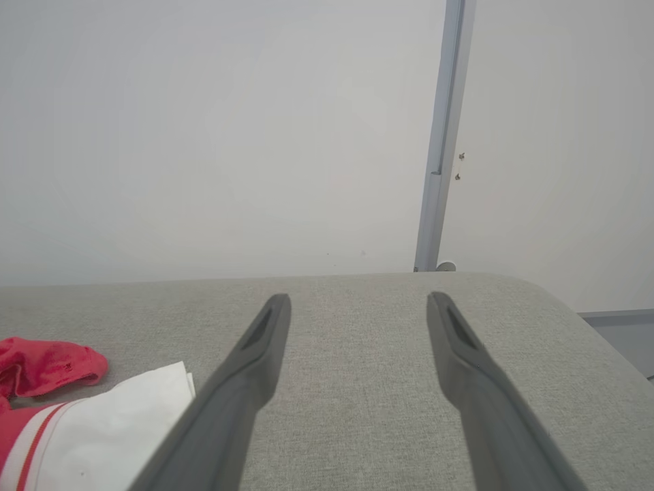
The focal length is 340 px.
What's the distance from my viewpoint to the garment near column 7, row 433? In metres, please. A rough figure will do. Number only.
0.20
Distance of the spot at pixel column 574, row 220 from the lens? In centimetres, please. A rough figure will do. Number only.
69
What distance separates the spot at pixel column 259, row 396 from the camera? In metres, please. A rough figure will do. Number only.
0.08
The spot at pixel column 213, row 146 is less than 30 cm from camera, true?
no
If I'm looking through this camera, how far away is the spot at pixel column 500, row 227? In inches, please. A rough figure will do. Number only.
27
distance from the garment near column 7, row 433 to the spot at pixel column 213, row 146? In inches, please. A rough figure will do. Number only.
16
